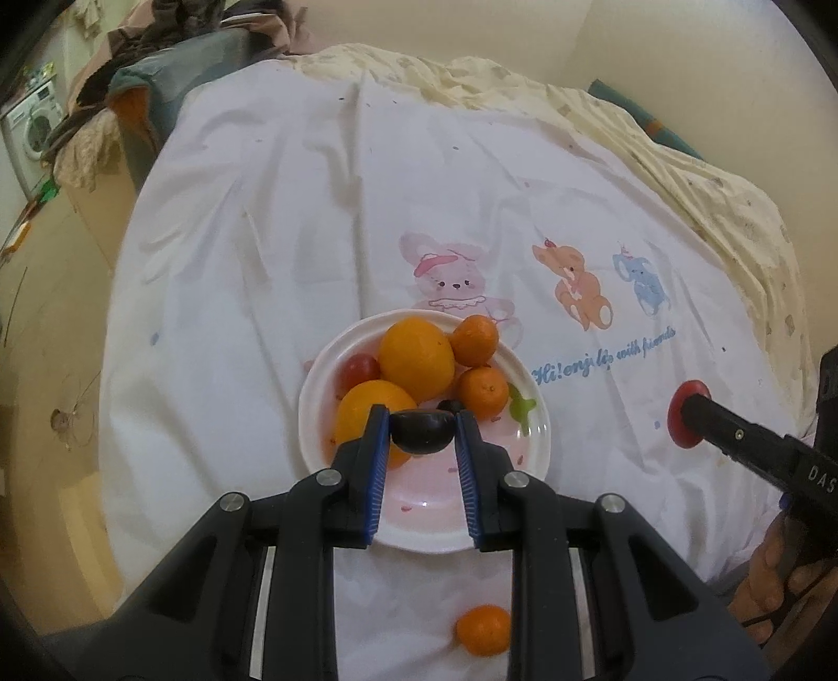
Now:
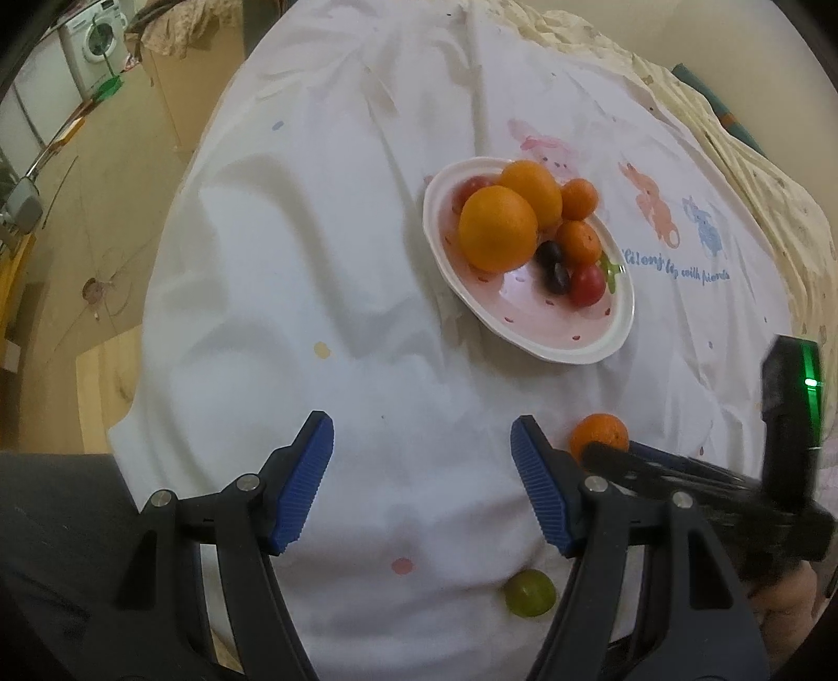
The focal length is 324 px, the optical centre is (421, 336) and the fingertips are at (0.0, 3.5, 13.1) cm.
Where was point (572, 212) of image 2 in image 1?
[470, 360]
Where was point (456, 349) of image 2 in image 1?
[359, 552]
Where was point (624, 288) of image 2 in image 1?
[539, 421]
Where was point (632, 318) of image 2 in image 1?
[550, 452]
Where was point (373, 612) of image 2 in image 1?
out of view
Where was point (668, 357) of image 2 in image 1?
[602, 464]
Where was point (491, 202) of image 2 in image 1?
[362, 408]
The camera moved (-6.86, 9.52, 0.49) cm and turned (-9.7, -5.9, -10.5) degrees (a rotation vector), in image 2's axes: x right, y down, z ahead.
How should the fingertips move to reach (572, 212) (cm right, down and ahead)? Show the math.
Same point in image 1: (470, 360)
Lens distortion: too large to triangulate
Depth ≈ 24.9 cm
Right of the camera ≈ 13.4 cm
Down from the camera ≈ -11.0 cm
Offset = (right, down, depth) − fingertips = (13.4, -11.0, 24.9) − (0.0, 3.5, 13.1) = (13.4, -14.5, 11.8) cm
Between the fingers? no
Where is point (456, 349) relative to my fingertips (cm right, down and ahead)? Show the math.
Same point in image 1: (359, 552)
Lens distortion: too large to triangulate
Depth ≈ 20.3 cm
Right of the camera = (x − centre x) × depth ÷ focal length = (456 − 421) × 20.3 ÷ 324 = 2.2 cm
Down from the camera = (y − centre y) × depth ÷ focal length = (349 − 336) × 20.3 ÷ 324 = 0.8 cm
Offset = (right, down, depth) − fingertips = (2.2, 0.8, 20.3) − (0.0, 3.5, 13.1) = (2.2, -2.7, 7.2) cm
Between the fingers? no
